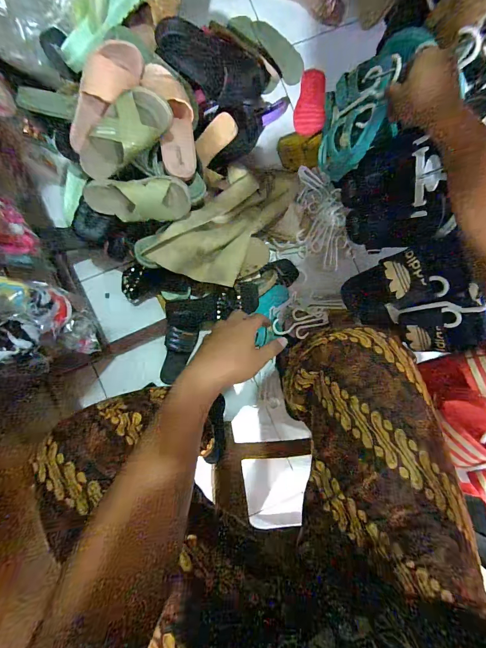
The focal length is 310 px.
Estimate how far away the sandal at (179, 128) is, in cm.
60.9
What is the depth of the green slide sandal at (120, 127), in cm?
58.7
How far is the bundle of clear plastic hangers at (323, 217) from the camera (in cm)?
88.9
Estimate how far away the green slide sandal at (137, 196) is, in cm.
62.9
